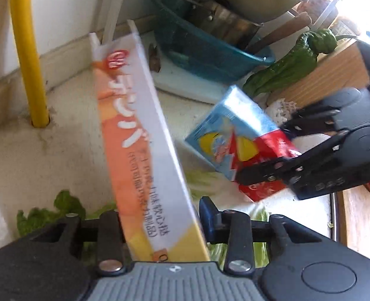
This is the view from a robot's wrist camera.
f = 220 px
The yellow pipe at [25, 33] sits 0.114 m from the camera.
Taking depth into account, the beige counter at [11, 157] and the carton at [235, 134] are 0.202 m apart.
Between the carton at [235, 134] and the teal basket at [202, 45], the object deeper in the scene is the teal basket.
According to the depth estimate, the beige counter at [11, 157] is 0.148 m from the camera.
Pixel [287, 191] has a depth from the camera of 0.257 m.
